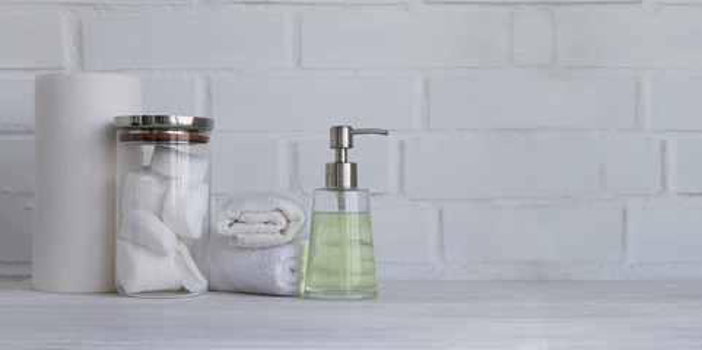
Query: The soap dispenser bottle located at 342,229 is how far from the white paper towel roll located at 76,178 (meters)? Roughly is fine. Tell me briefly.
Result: Just about 0.3 m.
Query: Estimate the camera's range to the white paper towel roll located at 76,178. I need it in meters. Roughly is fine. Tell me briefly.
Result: Roughly 1.2 m from the viewpoint.
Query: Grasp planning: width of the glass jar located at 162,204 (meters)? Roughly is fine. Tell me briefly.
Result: My estimate is 0.1 m.
